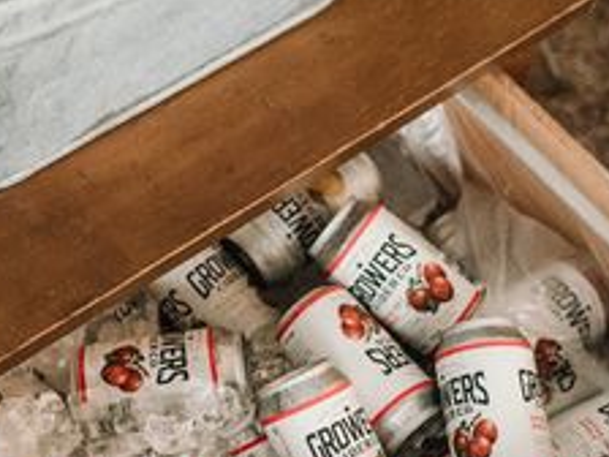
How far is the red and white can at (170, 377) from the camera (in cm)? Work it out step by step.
Edges: (75, 381), (243, 360)
True span ≈ 13.4 cm
Span in pixels = √((243 - 75)² + (381 - 360)²) = 169 px
Focal length ≈ 1560 px
Depth = focal length · true span / span in pixels = 1560 · 13.4 / 169 = 123.7 cm
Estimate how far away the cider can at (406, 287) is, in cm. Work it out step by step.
Edges: (331, 217), (456, 326)
True span ≈ 13.2 cm
Span in pixels = √((456 - 331)² + (326 - 217)²) = 166 px
Depth = focal length · true span / span in pixels = 1560 · 13.2 / 166 = 124.0 cm
